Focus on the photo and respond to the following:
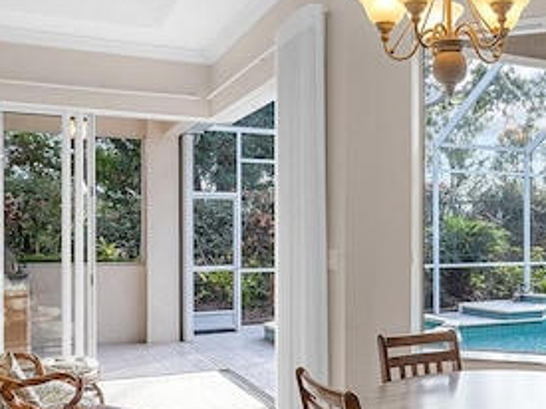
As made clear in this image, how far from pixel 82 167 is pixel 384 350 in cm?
430

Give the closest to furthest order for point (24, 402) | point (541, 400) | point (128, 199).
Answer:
point (541, 400), point (24, 402), point (128, 199)

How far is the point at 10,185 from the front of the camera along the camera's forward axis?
628cm

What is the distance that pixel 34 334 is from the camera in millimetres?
6283

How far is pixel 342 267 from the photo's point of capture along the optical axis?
4.01m

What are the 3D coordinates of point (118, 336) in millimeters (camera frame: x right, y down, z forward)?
(-1985, 1730, 9004)

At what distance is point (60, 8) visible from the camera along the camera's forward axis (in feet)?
18.9

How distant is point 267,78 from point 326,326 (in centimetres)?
221

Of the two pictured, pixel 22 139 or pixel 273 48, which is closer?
pixel 273 48

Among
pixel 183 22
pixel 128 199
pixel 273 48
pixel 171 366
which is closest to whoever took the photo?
pixel 273 48

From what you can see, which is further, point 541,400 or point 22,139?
point 22,139

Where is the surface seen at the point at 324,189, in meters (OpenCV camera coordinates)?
(0.32, -0.08, 4.19)

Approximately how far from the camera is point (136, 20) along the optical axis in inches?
237

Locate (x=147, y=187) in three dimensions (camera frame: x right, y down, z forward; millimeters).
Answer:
(-1601, -196, 9166)

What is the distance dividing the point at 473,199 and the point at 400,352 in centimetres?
121

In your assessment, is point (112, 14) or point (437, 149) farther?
point (112, 14)

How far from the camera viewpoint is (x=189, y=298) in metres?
9.21

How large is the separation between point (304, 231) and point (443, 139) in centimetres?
103

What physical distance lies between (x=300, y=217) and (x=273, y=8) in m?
1.77

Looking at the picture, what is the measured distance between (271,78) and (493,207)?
6.72 feet

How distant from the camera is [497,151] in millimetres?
4278

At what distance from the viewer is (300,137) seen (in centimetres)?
434

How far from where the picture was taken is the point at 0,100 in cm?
618
